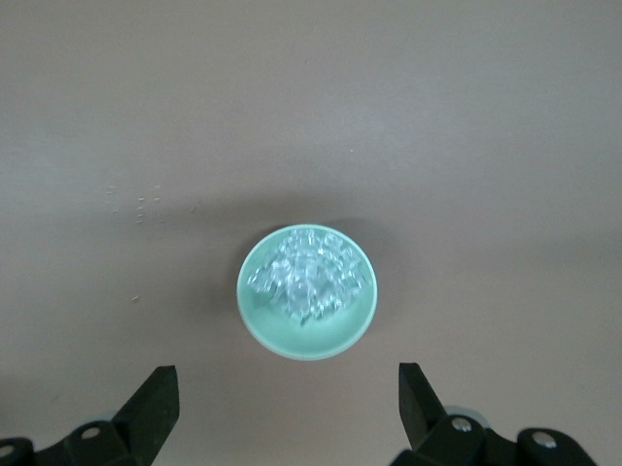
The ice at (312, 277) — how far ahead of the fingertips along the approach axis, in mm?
About 215 millimetres.
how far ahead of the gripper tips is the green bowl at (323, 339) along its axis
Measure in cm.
21.2 centimetres in the pointing direction.
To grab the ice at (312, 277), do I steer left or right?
Right!
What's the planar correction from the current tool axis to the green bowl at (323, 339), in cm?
Move 2.3 centimetres to the right and 7.2 centimetres down.
